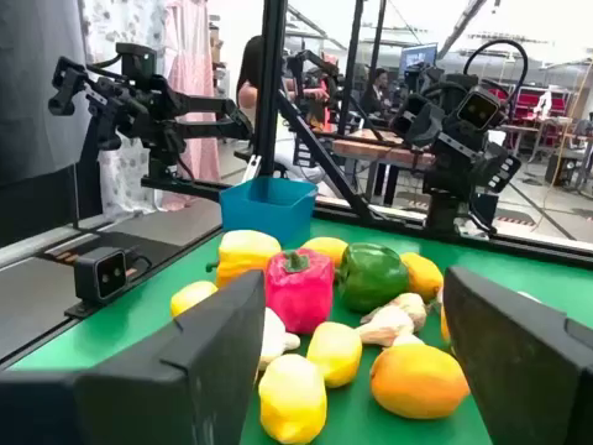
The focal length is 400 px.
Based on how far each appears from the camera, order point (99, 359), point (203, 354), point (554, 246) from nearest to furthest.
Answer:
point (203, 354), point (99, 359), point (554, 246)

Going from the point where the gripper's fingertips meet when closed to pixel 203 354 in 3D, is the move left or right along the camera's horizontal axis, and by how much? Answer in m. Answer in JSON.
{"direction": "left", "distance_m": 0.029}

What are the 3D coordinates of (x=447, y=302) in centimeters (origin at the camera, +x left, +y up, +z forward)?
(-3.9, -2.0, 10.1)

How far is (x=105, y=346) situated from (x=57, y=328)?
0.06 metres

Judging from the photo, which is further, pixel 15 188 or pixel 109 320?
pixel 15 188

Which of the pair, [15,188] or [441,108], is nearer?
[441,108]

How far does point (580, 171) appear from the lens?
4523mm

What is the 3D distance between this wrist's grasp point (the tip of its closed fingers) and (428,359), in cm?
23.7

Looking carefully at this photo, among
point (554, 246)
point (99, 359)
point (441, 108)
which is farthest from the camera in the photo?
point (554, 246)

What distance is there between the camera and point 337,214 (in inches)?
31.94

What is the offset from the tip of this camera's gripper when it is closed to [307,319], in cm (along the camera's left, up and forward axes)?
(0.3, -7.9, 29.5)

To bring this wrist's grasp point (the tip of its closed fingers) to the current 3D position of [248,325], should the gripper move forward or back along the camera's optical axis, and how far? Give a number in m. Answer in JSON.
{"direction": "back", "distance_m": 0.020}

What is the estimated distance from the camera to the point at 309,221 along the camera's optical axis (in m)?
0.76

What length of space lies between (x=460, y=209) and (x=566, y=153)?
4735mm

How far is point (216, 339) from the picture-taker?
71 mm

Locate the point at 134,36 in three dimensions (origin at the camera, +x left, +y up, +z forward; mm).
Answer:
(1054, 1208, 2624)

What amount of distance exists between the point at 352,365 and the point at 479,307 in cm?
27.2

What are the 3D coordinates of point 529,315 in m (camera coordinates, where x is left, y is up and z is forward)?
(-0.044, -0.018, 0.074)

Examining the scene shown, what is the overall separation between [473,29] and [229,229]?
457.2 centimetres

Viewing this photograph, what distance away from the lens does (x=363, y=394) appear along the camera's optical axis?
0.34 m

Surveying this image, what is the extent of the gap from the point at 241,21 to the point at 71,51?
2457 mm

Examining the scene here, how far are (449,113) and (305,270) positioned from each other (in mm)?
359

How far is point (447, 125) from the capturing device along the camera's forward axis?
22.69 inches

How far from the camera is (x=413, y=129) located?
1.884 ft

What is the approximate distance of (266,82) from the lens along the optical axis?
749 millimetres

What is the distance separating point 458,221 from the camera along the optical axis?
77.4 cm

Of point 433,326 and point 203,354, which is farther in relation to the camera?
point 433,326
